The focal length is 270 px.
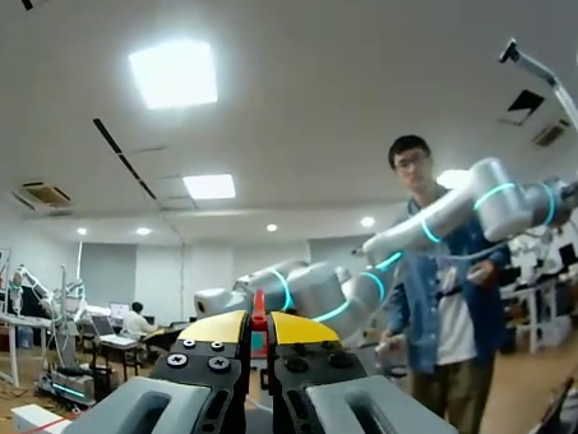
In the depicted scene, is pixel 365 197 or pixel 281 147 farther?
pixel 365 197

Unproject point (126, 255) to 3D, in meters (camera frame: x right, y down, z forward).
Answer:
(-3.486, 0.912, 5.086)

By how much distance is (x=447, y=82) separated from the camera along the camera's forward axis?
1.91 m

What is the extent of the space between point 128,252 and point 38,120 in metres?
4.04

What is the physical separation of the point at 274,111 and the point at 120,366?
4331 millimetres

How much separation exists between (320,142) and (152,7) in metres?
2.04

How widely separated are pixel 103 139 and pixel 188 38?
1.46 m

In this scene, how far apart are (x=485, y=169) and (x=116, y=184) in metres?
3.64

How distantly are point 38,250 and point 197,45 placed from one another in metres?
5.22

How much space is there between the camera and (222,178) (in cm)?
313.3

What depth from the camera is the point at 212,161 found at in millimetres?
2810

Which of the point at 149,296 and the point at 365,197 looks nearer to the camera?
the point at 365,197

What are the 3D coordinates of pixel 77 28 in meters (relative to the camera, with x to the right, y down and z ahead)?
(-1.356, -1.215, 1.016)

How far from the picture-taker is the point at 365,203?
172.96 inches

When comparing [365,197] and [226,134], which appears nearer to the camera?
[226,134]

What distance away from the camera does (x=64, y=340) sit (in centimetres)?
180.2

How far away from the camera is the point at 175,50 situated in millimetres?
1391

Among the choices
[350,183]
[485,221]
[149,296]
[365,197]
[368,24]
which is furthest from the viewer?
[149,296]

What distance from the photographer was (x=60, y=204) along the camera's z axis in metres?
3.16

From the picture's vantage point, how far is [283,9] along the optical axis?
1.29m

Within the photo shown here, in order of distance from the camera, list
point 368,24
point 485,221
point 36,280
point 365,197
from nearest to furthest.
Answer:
point 485,221, point 368,24, point 36,280, point 365,197

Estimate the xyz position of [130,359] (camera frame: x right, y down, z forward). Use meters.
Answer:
(-2.598, 2.508, 3.566)

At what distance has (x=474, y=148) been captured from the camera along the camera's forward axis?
9.928ft
